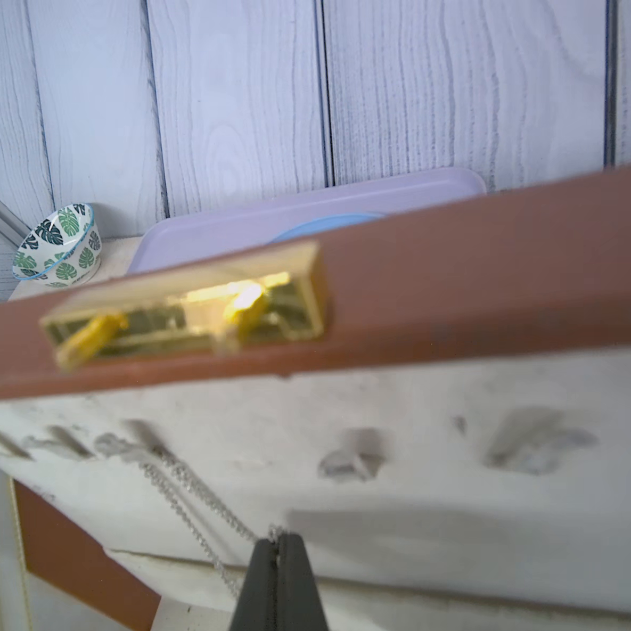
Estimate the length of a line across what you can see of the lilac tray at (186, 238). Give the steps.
Real size ≈ 37.1 cm
Edges: (137, 250), (474, 172)
Size in pixels = √((474 − 137)² + (250 − 172)²) = 346 px
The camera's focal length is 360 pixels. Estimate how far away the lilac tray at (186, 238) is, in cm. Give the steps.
Distance from the camera = focal length × real size / size in pixels = 360 × 37.1 / 346 = 38.6 cm
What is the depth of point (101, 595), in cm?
16.3
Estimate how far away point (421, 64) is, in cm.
28.2
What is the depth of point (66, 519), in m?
0.143
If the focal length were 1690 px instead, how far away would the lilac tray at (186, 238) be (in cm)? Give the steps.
Distance from the camera = focal length × real size / size in pixels = 1690 × 37.1 / 346 = 181.2 cm
